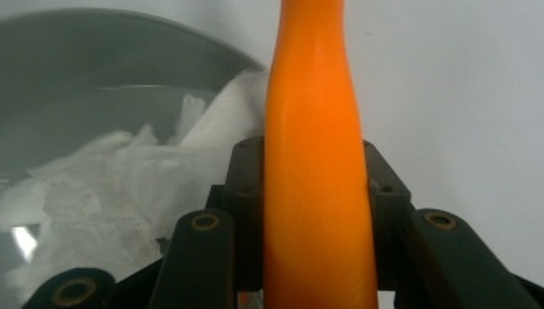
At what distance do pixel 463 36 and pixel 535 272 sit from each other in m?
0.107

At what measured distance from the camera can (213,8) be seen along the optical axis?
0.180 m

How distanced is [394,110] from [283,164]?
9.6 cm

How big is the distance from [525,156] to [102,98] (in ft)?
0.634

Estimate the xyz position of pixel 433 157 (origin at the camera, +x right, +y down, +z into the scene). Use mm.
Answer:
(69, 1, 151)

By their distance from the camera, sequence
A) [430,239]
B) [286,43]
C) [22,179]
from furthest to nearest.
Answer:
[22,179], [286,43], [430,239]

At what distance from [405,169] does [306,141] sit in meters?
0.084

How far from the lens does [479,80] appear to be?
162mm

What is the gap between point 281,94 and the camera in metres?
0.089

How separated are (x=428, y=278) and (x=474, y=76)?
135mm

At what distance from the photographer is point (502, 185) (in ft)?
0.482

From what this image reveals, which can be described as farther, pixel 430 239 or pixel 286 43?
pixel 286 43

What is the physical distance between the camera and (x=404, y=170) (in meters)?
0.150

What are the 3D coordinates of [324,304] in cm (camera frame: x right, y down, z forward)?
(1.0, 2.9, 6.8)

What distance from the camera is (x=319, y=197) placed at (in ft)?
0.249

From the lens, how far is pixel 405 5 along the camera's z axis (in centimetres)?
17.6

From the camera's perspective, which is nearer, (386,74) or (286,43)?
(286,43)

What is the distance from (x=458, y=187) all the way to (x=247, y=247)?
0.107 metres

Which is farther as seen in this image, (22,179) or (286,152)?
(22,179)

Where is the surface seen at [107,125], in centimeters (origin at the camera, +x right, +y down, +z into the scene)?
(-7.9, -1.4, 16.8)

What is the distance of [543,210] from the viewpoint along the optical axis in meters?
0.144

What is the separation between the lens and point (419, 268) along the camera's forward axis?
0.065 m

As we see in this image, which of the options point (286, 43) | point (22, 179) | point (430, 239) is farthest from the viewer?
point (22, 179)
